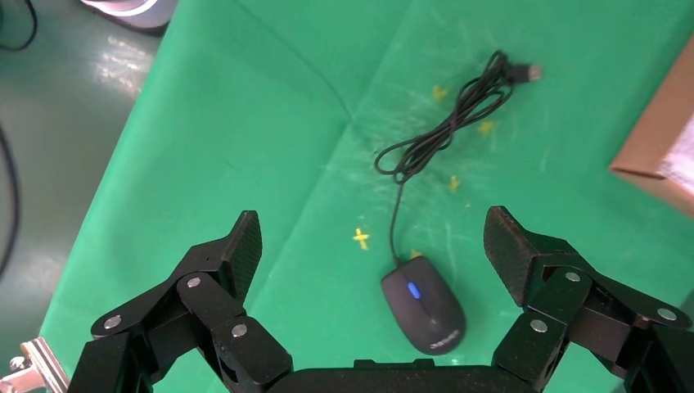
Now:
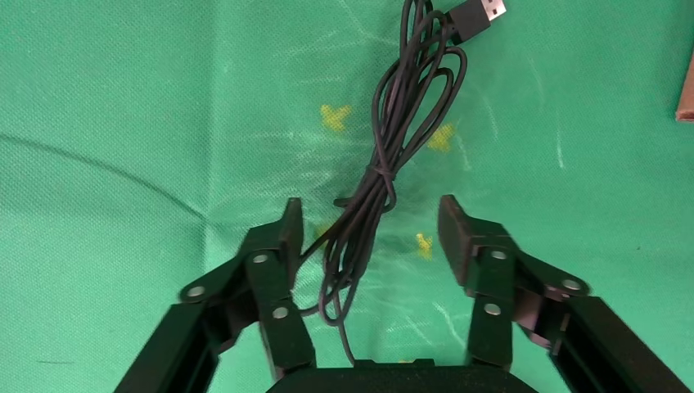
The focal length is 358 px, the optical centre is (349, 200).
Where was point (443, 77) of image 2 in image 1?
[498, 95]
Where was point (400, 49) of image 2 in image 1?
[483, 72]
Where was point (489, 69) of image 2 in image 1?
[523, 101]
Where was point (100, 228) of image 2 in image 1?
[298, 101]
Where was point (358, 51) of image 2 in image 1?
[462, 65]
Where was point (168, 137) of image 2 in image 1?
[354, 68]
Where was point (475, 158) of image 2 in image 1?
[498, 146]
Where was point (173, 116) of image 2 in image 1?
[361, 59]
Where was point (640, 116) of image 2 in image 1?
[591, 160]
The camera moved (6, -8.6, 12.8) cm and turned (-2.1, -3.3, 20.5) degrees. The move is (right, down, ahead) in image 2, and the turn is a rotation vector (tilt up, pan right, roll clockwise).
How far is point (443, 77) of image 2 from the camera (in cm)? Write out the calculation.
In image 1: (498, 95)
Lens distortion: small
With the camera's turn undone = (498, 95) rotated by (2.1, 3.3, -20.5) degrees = (474, 27)
Shift in y = 27 − 77 = -50 px
Pixels from centre = 27 − 200 = -173 px
Depth = (focal length × move down − pixels from centre × move ahead) ÷ shift = (358 × (-8.6) − (-173) × 12.8) ÷ (-50) = (-3078.8 − (-2214.4)) ÷ (-50) = -864.4 ÷ (-50) = 17.3 cm
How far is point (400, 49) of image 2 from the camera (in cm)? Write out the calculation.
In image 1: (483, 72)
Lens distortion: small
With the camera's turn undone = (483, 72) rotated by (2.1, 3.3, -20.5) degrees = (451, 10)
Shift in x = 451 − 400 = 51 px
Pixels from centre = 451 − 349 = 102 px
Depth = (focal length × move right − pixels from centre × move ahead) ÷ shift = (358 × 6 − 102 × 12.8) ÷ 51 = (2148 − 1305.6) ÷ 51 = 842.4 ÷ 51 = 16.5 cm
